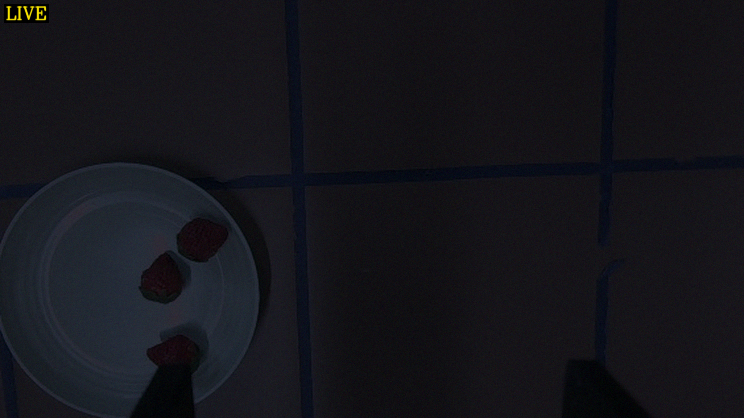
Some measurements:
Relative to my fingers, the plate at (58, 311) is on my left.
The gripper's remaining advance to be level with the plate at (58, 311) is thirty centimetres.
